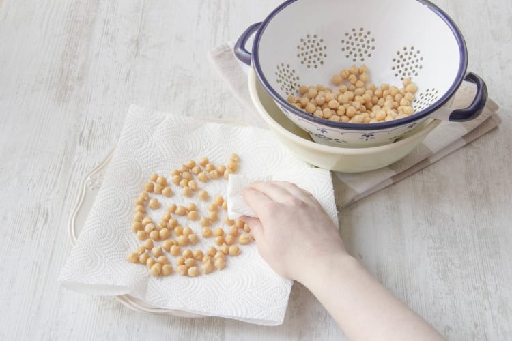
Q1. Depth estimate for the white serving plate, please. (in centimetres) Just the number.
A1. 90.2

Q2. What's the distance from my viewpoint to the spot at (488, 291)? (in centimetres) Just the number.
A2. 84.4

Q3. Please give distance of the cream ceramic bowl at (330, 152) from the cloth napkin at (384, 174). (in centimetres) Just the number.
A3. 8.9

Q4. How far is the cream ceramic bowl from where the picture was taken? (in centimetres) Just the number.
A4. 86.1

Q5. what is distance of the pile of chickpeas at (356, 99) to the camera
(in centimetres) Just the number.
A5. 93.0

